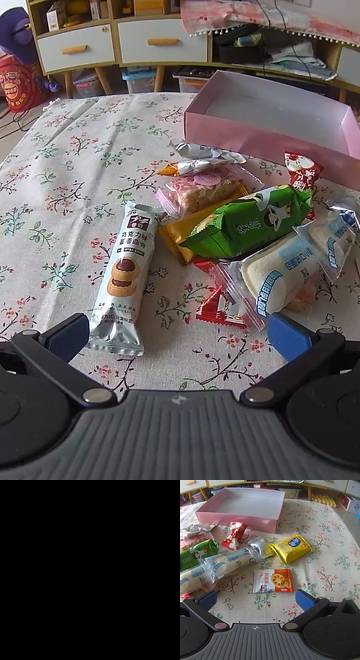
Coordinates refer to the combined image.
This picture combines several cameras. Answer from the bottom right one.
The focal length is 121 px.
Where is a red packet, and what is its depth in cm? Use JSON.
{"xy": [234, 536], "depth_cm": 26.5}
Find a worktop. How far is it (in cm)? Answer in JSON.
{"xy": [329, 550], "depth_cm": 26.2}
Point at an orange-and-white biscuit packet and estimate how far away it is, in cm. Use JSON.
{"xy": [273, 581], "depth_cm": 21.4}
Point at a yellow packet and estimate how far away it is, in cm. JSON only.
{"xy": [291, 547], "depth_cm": 24.6}
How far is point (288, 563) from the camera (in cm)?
24.8
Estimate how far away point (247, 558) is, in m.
0.23
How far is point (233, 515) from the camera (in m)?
0.29
